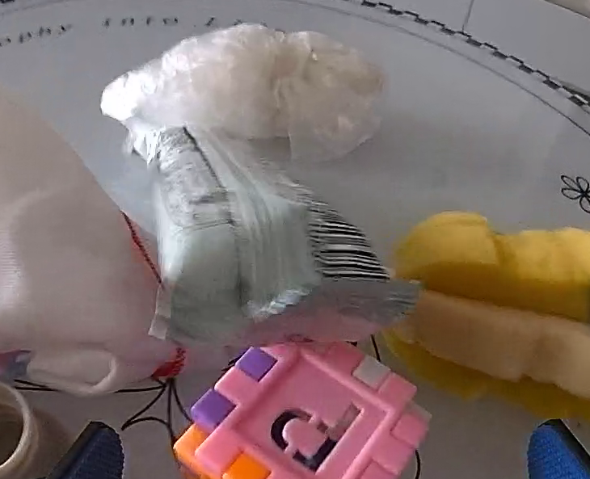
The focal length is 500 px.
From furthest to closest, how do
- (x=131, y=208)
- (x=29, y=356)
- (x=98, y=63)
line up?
(x=98, y=63), (x=131, y=208), (x=29, y=356)

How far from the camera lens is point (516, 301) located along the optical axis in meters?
0.11

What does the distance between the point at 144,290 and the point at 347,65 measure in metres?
0.13

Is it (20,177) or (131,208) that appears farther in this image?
(131,208)

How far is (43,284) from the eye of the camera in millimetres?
102

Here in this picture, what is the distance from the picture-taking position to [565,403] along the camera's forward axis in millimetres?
119

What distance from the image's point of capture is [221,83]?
0.602 ft

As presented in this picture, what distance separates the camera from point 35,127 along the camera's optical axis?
118 millimetres

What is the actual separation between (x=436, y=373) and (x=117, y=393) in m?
0.09

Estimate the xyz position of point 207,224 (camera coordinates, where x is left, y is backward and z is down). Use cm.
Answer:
(1.6, -8.9, -0.3)

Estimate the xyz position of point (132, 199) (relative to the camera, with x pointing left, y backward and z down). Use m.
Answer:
(0.063, -0.186, -0.017)

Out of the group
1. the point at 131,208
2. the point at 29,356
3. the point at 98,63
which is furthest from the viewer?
the point at 98,63

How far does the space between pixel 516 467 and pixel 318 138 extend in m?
0.14

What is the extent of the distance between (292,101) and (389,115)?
8.2 cm

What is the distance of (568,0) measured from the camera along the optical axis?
0.92 m

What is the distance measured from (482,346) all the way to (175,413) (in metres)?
0.08

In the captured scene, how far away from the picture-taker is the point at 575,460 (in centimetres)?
8.0

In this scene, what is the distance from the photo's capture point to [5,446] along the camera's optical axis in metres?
0.10

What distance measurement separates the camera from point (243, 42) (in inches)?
7.55

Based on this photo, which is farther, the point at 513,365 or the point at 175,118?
the point at 175,118

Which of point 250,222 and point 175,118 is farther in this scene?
point 175,118

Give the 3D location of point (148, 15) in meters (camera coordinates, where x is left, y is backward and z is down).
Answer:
(0.108, -0.328, -0.165)
